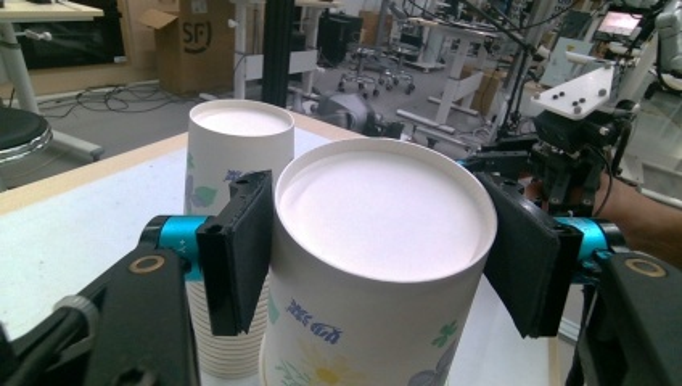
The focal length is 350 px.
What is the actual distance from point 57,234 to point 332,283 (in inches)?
14.49

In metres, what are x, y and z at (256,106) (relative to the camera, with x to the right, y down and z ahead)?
(-0.049, -0.049, 0.202)

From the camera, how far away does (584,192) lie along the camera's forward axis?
283mm

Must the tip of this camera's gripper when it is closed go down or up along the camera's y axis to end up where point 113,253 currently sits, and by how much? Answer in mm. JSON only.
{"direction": "down", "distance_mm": 49}

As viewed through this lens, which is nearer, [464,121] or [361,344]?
[361,344]

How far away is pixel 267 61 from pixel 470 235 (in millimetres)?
1442

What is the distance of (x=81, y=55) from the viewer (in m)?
2.228

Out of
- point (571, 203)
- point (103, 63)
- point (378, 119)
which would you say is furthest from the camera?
point (103, 63)

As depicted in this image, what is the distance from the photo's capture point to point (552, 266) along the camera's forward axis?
2.87 inches

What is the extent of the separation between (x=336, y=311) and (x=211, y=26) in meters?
2.696

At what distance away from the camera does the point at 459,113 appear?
3222 millimetres

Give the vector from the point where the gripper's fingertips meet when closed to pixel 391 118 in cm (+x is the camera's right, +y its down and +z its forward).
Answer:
(39.1, -59.9, 266.6)

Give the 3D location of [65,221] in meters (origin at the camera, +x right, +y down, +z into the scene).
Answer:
(-0.276, 0.029, 0.346)

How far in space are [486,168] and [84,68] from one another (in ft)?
8.949

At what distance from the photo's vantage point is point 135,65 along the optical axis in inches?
97.82

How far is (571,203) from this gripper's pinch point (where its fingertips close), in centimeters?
25.0

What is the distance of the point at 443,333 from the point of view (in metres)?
0.085

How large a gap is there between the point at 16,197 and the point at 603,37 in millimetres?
5832

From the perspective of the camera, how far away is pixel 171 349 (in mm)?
49

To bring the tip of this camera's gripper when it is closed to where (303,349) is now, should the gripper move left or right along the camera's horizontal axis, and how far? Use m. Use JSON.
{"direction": "left", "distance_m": 0.019}

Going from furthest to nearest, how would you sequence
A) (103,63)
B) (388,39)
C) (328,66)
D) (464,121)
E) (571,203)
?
(388,39) → (328,66) → (464,121) → (103,63) → (571,203)

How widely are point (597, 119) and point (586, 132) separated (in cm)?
1.2

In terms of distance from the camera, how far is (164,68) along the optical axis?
95.49 inches

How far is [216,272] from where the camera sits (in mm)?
75

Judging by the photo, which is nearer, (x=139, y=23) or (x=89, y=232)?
(x=89, y=232)

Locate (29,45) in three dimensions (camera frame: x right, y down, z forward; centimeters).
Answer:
(-179.8, -84.7, 200.3)
